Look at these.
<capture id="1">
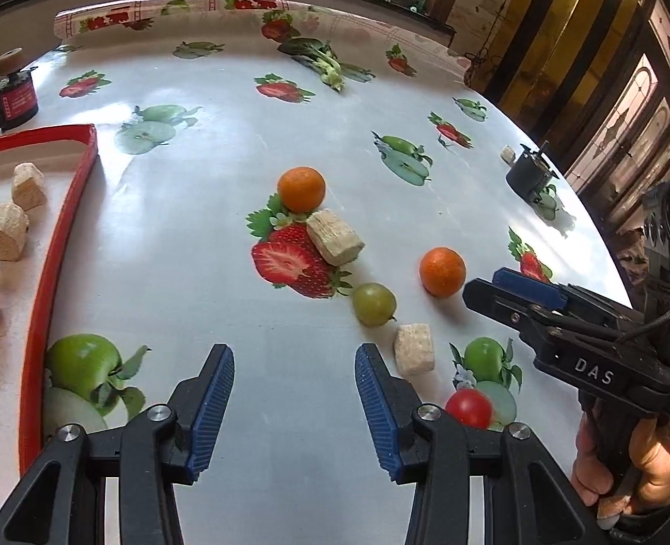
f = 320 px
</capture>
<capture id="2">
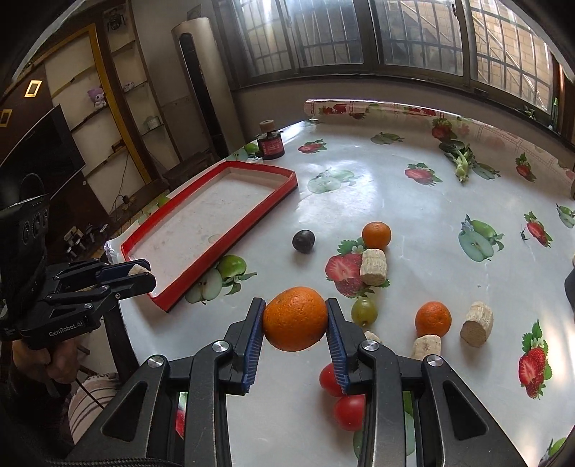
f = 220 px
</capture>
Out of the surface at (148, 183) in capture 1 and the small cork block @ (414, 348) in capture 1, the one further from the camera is the surface at (148, 183) in capture 1.
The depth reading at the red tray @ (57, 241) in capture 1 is 131 mm.
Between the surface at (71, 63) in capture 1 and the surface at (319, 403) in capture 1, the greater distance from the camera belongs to the surface at (71, 63) in capture 1.
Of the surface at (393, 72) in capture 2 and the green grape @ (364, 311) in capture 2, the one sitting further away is the surface at (393, 72) in capture 2.
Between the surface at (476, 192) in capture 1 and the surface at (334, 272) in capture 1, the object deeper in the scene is the surface at (476, 192) in capture 1.
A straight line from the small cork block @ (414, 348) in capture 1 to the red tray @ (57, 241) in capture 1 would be 219 mm long.
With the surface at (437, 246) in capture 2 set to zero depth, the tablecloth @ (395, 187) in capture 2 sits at 94 mm.
